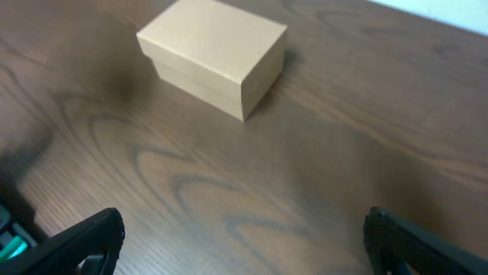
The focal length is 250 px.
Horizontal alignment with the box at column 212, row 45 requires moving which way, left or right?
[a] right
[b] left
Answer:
[b]
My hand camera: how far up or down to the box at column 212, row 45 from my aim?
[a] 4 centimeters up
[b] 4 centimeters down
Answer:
[a]
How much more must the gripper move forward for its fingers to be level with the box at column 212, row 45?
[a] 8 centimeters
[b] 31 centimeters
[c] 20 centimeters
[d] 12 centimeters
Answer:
[b]
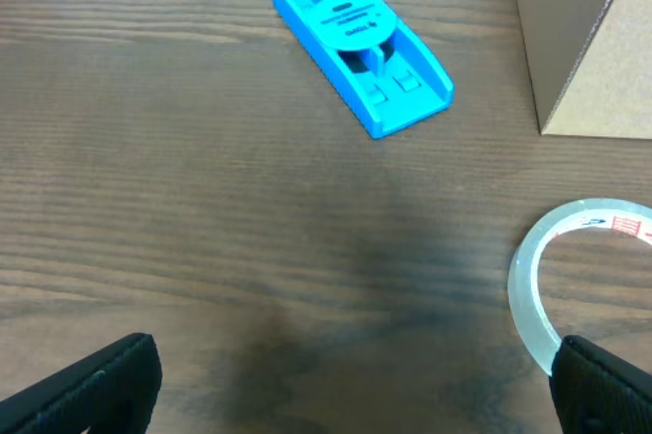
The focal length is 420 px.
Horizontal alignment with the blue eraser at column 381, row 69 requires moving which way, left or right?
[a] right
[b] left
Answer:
[a]
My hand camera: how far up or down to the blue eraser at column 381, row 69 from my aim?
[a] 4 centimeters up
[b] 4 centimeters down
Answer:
[a]
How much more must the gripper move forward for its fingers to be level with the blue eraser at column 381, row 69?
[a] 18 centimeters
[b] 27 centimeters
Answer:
[a]
